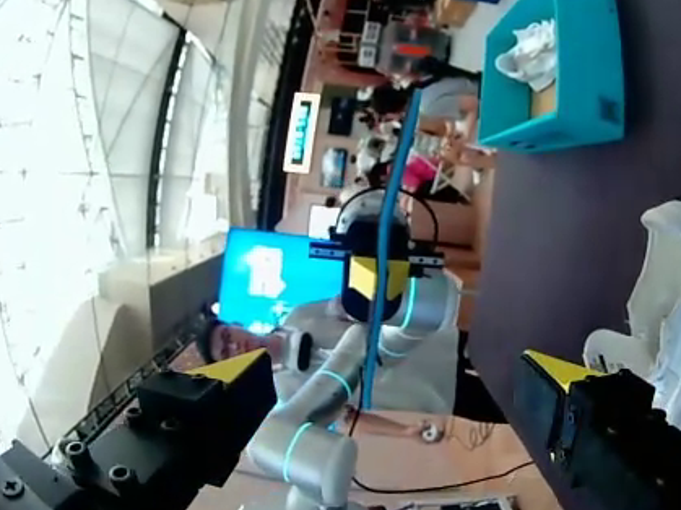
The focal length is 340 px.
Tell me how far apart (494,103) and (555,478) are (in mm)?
840

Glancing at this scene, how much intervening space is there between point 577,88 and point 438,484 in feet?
11.084

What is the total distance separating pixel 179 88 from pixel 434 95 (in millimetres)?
5262

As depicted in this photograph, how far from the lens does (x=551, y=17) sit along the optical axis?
458 mm

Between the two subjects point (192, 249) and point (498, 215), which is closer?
point (498, 215)

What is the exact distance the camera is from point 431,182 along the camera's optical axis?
11.212ft

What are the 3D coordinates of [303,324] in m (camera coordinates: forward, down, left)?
(1.334, 0.272, 0.152)

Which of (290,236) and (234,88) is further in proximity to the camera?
(234,88)

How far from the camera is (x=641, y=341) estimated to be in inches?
9.78

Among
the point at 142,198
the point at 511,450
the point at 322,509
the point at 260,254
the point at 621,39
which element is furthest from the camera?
the point at 142,198

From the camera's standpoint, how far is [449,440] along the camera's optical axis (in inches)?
123.20

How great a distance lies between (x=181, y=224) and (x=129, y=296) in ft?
5.881

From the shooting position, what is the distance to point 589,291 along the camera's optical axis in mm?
464

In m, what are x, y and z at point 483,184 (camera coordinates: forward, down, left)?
(2.983, -0.666, -1.341)

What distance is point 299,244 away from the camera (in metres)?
1.709

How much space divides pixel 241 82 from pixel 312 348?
6.078 meters

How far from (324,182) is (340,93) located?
1906mm

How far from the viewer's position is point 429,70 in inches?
69.47

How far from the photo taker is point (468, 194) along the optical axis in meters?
3.334

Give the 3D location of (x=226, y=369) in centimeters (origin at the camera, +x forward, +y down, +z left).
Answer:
(9.7, 3.5, 3.6)

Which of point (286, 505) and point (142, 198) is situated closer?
point (286, 505)

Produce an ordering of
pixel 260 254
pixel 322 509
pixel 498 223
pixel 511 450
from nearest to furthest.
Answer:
pixel 322 509 → pixel 498 223 → pixel 260 254 → pixel 511 450

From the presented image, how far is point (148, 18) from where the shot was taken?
4.025 meters
